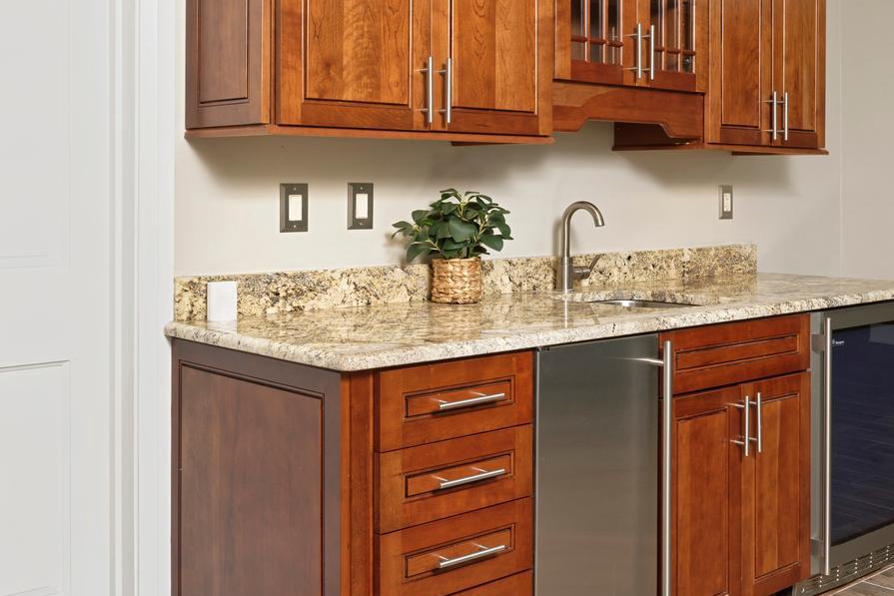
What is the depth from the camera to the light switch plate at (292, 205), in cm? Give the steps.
Edge pixels: (294, 183), (294, 232)
Real size across the line of sight ≈ 13.4 cm
Apparent size = 232 − 183 = 49 px
Focal length ≈ 1020 px
Depth = focal length × real size ÷ apparent size = 1020 × 13.4 ÷ 49 = 278.9 cm
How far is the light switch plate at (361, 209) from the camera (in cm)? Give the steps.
Edge pixels: (360, 182), (360, 230)
Real size across the line of sight ≈ 13.4 cm
Apparent size = 230 − 182 = 48 px
Depth = focal length × real size ÷ apparent size = 1020 × 13.4 ÷ 48 = 284.8 cm
